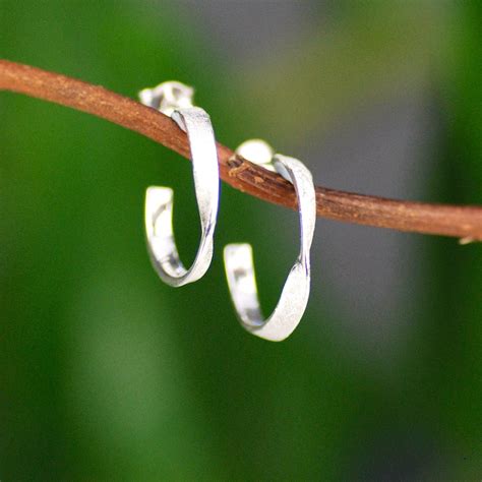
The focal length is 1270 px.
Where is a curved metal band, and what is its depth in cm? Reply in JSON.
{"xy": [295, 277], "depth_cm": 12.2}
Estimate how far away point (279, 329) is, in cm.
12.5
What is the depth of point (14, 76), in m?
0.128
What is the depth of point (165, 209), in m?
0.141
